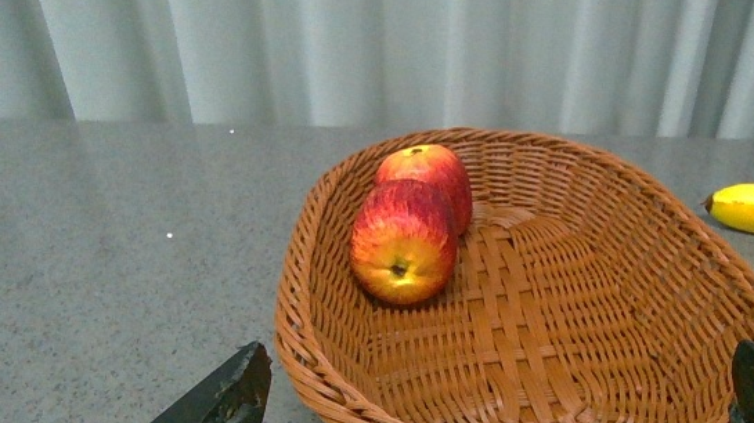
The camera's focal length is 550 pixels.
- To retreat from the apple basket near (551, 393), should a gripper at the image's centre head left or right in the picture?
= left
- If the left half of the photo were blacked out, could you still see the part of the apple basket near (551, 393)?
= yes
